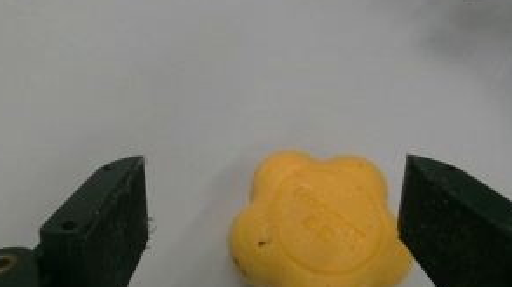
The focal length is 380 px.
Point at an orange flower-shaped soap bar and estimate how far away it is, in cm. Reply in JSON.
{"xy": [319, 251], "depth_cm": 12.5}
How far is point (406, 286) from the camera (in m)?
0.15
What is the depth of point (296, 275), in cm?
12.2
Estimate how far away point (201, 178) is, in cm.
17.2
